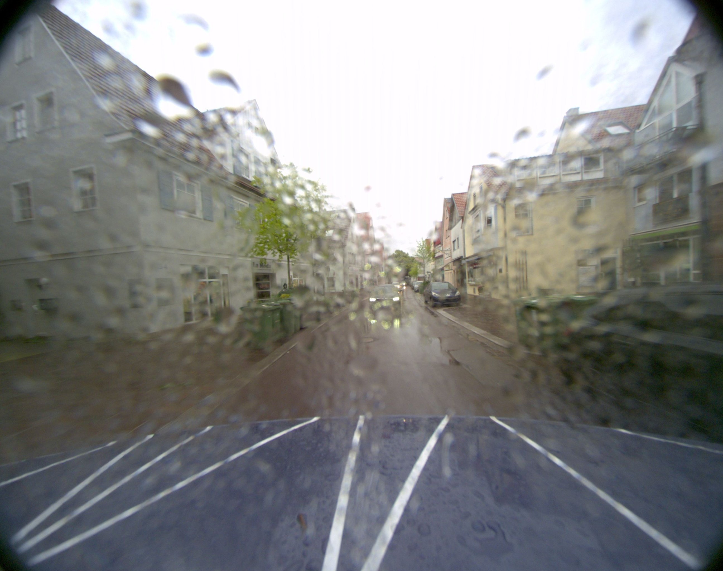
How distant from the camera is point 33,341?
9376mm

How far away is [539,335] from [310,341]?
575cm

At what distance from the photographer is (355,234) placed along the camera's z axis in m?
34.8

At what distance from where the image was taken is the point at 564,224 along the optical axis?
14543 mm

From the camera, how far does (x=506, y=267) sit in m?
15.2

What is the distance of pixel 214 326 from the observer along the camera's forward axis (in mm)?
10235

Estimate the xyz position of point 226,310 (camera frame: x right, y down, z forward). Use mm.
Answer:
(-6061, 961, 11245)

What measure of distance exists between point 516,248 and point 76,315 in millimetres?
20120

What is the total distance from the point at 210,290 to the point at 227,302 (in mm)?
846

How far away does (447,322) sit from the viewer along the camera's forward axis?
10.3 meters

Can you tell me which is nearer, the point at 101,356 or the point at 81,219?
the point at 101,356

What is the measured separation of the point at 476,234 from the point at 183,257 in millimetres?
17557

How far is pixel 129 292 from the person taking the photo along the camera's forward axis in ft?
25.8

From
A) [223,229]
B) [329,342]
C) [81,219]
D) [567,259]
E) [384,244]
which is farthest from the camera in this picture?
[384,244]

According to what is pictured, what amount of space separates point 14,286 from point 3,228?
2113mm

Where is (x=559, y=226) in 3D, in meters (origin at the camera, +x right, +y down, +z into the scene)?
(11.31, -3.53, 14.57)

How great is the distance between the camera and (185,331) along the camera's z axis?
9.03 meters

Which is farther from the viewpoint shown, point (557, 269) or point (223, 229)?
point (557, 269)

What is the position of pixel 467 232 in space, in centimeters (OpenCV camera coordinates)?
(978, -521, 2368)

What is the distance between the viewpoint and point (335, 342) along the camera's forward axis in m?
7.44

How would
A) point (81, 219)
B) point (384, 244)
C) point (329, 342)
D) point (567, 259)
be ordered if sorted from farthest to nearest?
point (384, 244)
point (567, 259)
point (81, 219)
point (329, 342)

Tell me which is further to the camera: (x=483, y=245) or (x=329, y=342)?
(x=483, y=245)

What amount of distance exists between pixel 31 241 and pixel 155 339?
6.05 meters
